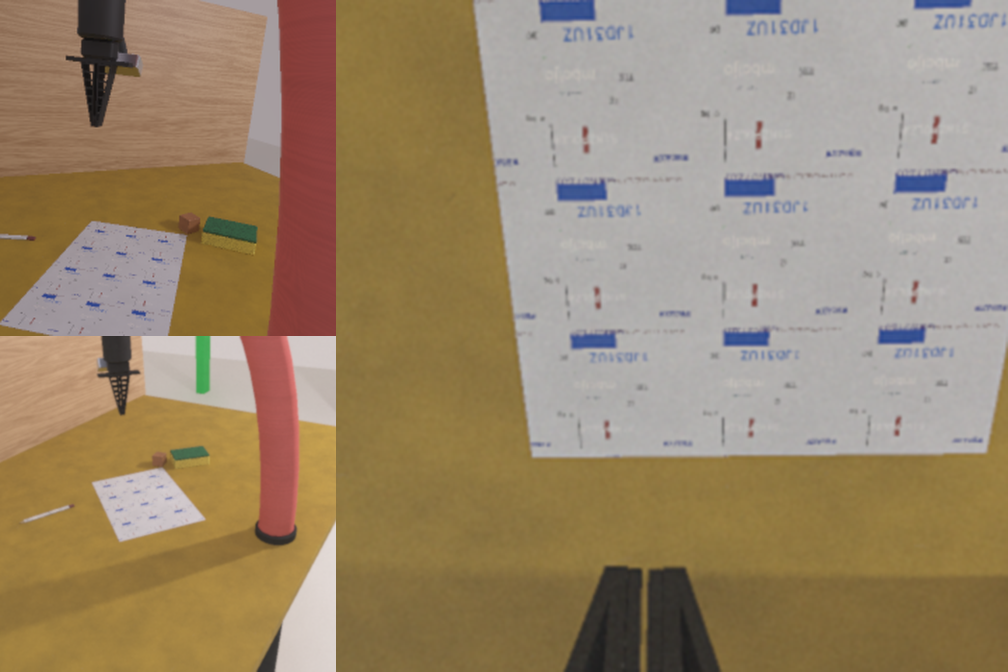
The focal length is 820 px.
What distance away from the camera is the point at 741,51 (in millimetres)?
301

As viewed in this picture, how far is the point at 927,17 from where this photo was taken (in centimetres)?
29.5

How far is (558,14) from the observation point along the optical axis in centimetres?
29.6

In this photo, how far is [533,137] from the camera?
12.40 inches

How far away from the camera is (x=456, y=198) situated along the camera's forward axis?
32.7cm

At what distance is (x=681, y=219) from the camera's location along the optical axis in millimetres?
329

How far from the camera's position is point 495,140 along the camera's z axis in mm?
316

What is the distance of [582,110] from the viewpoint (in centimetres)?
31.0

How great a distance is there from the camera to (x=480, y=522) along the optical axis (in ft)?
1.311
